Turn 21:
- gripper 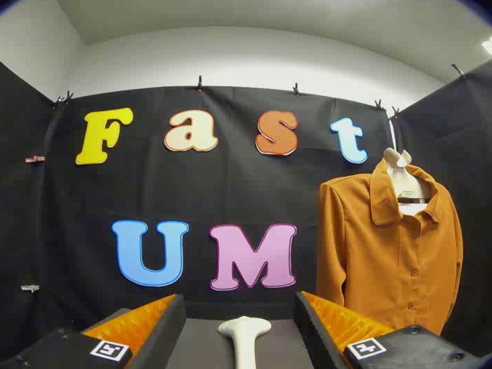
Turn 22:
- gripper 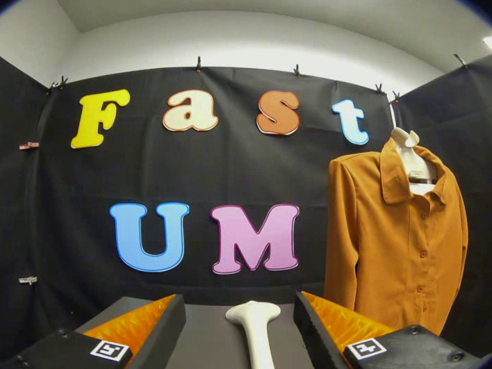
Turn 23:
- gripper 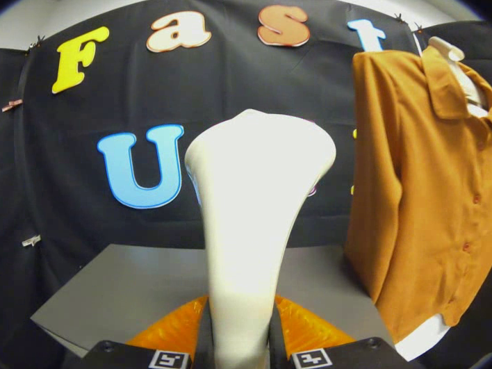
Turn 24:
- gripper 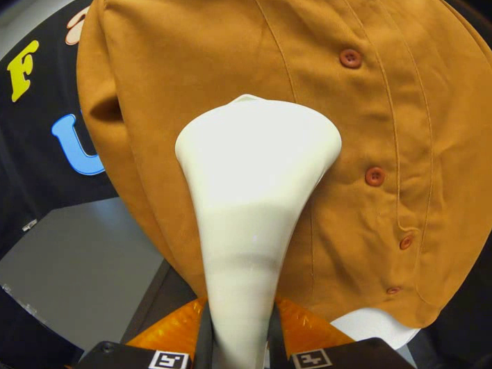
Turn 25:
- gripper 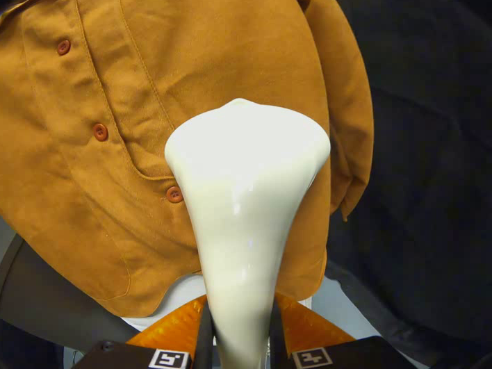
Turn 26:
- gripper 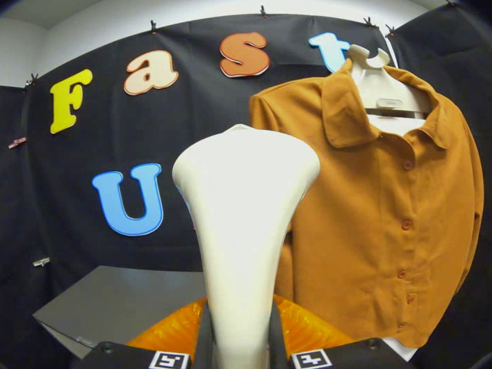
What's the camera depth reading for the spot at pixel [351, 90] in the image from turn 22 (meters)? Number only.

1.094

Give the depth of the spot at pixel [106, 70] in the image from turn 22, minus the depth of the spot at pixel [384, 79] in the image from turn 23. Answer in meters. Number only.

0.711

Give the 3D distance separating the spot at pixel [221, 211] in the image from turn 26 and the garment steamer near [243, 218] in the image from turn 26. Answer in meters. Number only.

0.012

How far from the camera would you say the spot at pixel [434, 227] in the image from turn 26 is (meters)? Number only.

0.270

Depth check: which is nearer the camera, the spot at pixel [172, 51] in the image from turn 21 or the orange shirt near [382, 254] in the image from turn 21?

orange shirt near [382, 254] in the image from turn 21

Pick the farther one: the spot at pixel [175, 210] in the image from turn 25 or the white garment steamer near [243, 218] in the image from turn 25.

spot at pixel [175, 210] in the image from turn 25

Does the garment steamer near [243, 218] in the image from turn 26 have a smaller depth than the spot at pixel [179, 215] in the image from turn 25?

yes

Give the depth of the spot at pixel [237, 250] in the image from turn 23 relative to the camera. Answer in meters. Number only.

0.114

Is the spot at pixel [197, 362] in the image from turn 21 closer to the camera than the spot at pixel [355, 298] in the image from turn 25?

yes

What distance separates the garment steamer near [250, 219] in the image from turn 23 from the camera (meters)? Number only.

0.119

